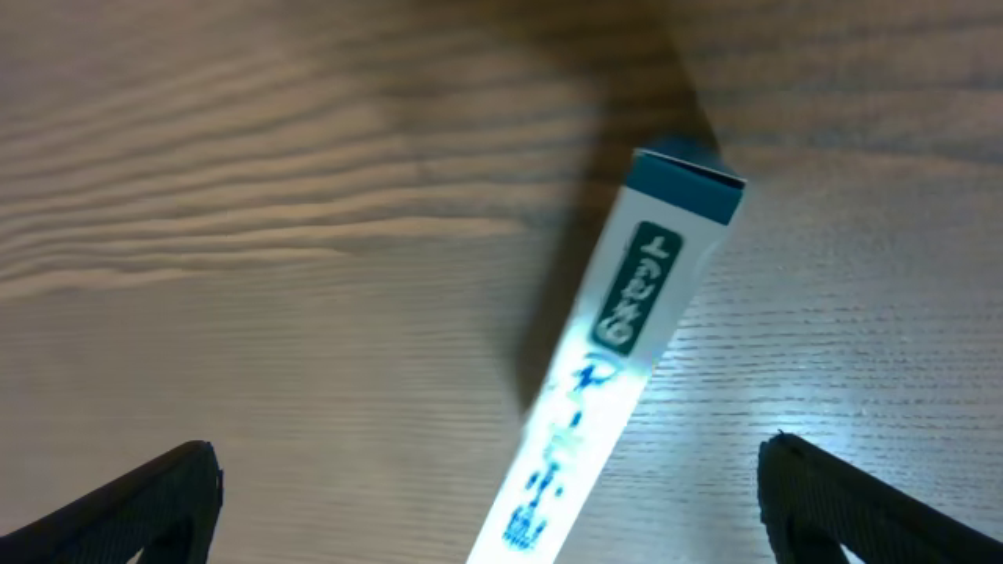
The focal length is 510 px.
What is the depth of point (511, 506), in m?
0.129
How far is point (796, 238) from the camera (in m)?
0.161
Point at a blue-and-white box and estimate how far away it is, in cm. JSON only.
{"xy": [627, 361], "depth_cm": 10.6}
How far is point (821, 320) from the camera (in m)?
0.167
